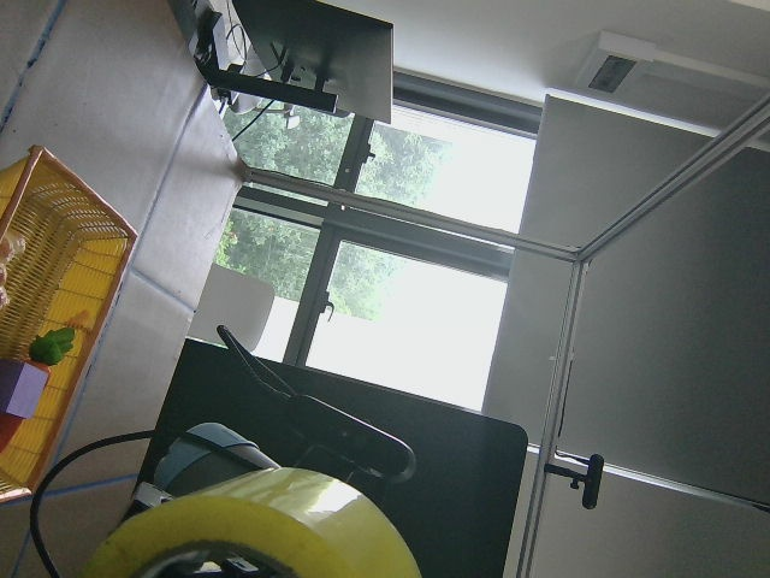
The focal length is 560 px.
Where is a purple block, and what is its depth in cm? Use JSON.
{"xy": [22, 379], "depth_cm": 65.6}
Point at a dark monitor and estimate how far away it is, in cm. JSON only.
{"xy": [317, 47], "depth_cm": 117.3}
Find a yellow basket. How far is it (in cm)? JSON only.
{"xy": [63, 282], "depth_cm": 80.3}
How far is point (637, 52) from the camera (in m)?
2.443
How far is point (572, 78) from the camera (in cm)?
280.0
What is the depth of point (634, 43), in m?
2.442
